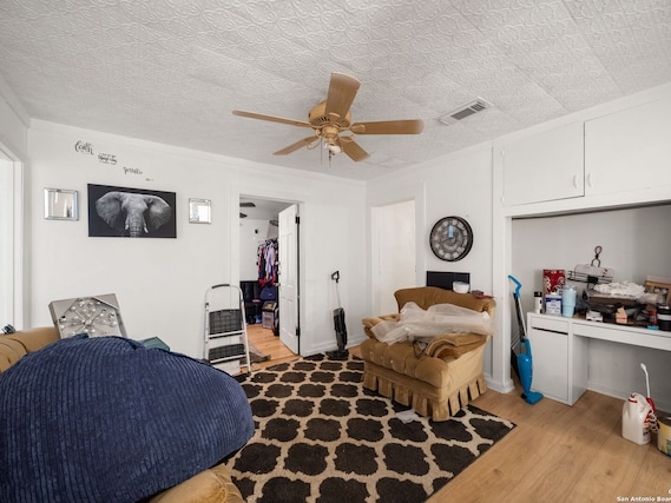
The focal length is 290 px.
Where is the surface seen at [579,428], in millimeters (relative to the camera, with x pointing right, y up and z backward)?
(1898, -1373, -2237)

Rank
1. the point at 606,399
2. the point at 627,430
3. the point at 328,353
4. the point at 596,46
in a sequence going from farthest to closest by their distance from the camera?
the point at 328,353 → the point at 606,399 → the point at 627,430 → the point at 596,46

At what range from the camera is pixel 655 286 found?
233 centimetres

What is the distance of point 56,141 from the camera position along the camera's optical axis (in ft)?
8.46

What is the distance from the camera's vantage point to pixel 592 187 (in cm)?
231

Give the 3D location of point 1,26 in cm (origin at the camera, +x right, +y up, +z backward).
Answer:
(-165, 111, -148)

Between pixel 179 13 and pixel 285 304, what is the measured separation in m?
3.55

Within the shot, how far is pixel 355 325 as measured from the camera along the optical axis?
4.42 m

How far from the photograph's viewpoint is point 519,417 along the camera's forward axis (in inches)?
94.5

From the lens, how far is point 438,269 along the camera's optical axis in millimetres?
3460

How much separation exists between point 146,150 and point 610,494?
4.39m

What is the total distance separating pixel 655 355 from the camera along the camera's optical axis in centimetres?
247

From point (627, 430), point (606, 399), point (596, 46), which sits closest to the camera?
point (596, 46)

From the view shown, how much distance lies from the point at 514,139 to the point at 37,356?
3.42 m

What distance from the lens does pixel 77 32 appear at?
153 cm

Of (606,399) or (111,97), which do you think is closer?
(111,97)

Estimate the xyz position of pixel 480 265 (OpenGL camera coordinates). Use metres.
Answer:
(1.53, -0.15, -3.06)

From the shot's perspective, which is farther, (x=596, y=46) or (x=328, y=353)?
(x=328, y=353)

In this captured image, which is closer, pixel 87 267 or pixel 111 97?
pixel 111 97

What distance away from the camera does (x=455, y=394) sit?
96.8 inches

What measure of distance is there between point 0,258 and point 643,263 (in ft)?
17.3

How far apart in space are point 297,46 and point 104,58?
1.14m

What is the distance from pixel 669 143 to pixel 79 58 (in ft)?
12.5
